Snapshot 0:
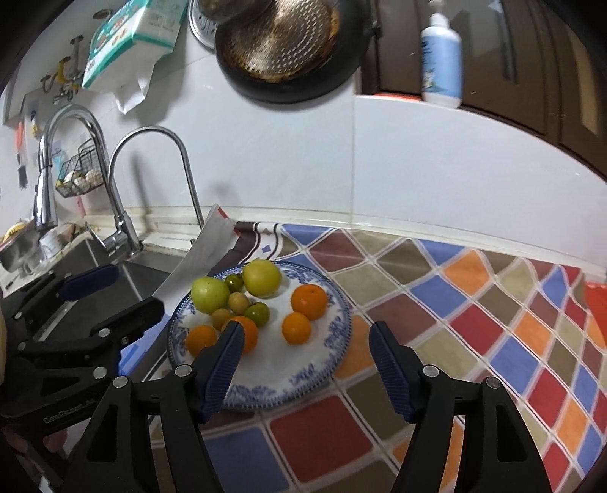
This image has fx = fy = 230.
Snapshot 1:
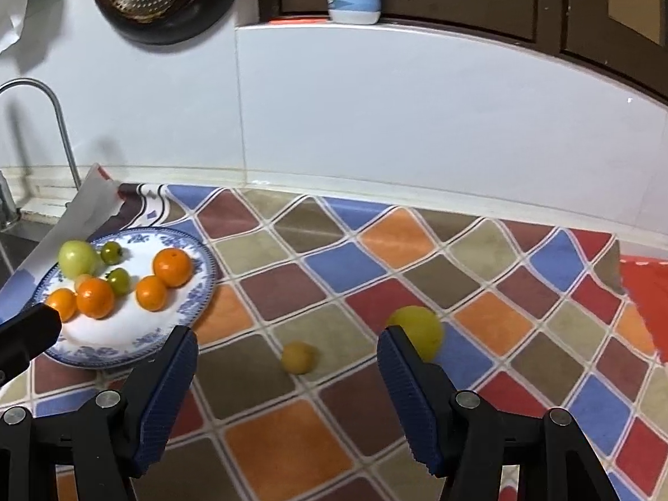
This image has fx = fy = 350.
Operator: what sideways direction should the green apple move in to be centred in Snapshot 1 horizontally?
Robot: Right.
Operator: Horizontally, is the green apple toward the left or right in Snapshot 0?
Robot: Left.
